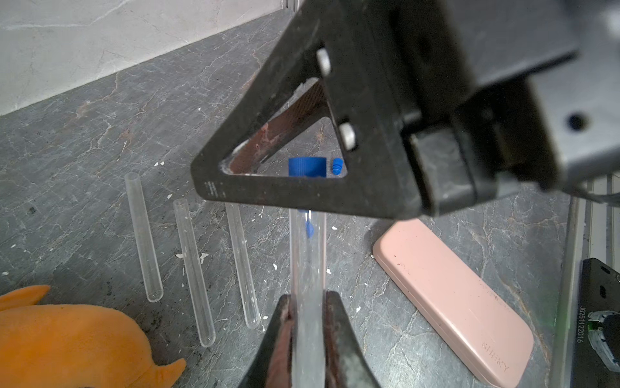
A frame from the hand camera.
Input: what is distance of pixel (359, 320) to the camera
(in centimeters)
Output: approx. 23 centimeters
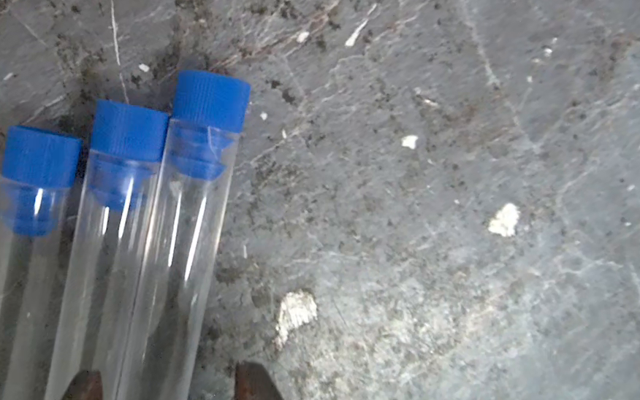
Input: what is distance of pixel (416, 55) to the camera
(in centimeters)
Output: approx. 12 centimeters
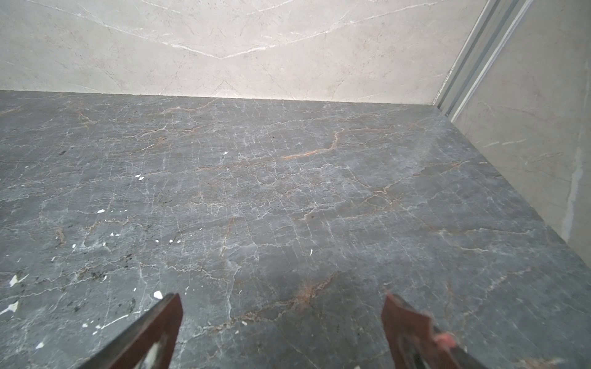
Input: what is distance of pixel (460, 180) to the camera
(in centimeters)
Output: approx. 25 centimeters
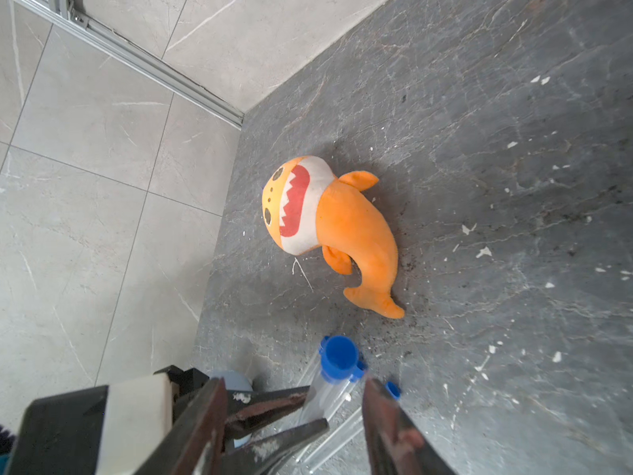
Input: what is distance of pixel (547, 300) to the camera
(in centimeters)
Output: approx. 20 centimeters
